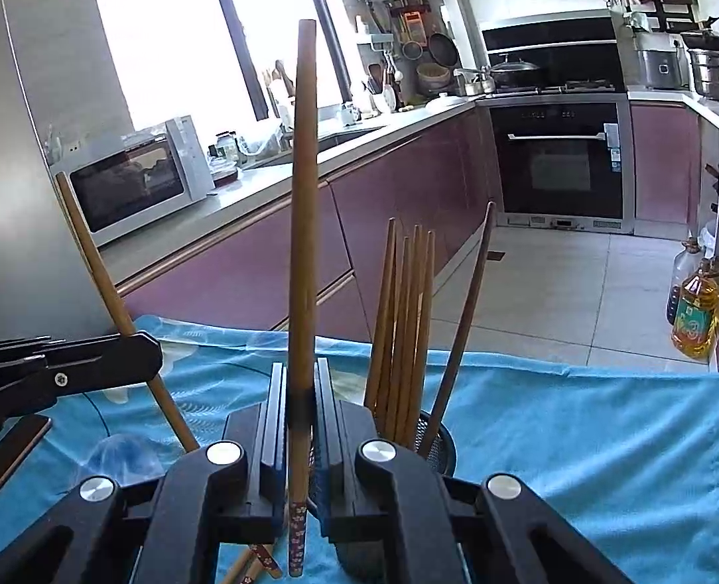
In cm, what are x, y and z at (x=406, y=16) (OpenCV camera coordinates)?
(36.9, -172.0, 213.8)

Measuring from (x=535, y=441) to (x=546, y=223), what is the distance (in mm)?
2102

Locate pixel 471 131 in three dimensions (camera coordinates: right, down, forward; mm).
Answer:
(623, -837, 1999)

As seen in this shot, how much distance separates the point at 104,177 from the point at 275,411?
0.946 metres

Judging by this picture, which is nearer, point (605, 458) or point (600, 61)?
point (605, 458)

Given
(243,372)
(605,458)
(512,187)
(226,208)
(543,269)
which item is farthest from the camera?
(512,187)

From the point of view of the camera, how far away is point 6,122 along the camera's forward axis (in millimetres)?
406

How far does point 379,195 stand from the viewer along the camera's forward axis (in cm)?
136.1

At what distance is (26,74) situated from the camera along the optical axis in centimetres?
78.4

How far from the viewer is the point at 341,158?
118.4cm

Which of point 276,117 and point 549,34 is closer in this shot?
point 276,117

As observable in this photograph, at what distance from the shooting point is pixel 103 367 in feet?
0.382

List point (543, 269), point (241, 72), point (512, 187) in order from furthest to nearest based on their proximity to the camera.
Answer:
point (512, 187) → point (543, 269) → point (241, 72)

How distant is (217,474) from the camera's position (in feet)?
0.219

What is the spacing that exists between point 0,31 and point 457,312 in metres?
1.725

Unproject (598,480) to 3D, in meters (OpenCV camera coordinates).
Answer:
(0.173, 0.131, 0.228)

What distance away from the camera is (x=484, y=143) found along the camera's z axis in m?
2.060

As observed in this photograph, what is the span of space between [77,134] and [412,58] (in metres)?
2.013

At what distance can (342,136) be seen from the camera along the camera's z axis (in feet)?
5.646

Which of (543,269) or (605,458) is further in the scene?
(543,269)

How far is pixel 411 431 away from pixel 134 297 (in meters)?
0.694

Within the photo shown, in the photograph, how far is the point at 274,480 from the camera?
0.231 feet

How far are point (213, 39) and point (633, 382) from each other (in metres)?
1.833
